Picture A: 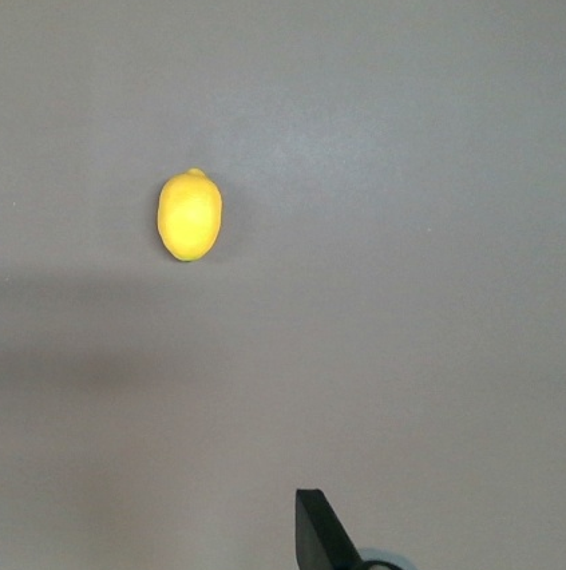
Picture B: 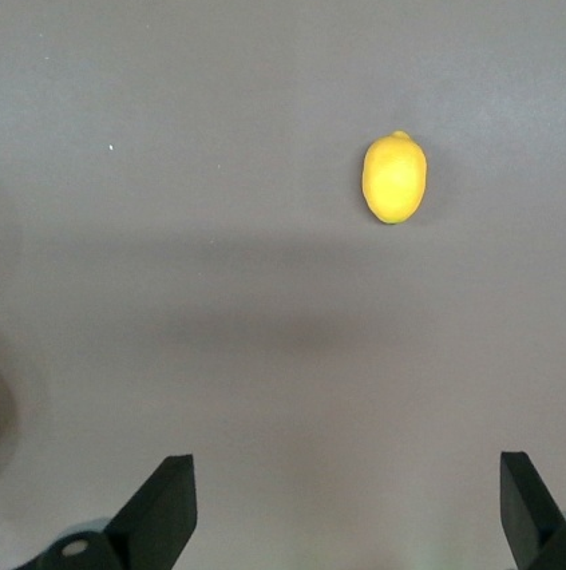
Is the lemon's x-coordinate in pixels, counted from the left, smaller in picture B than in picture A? no
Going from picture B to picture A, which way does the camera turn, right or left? right
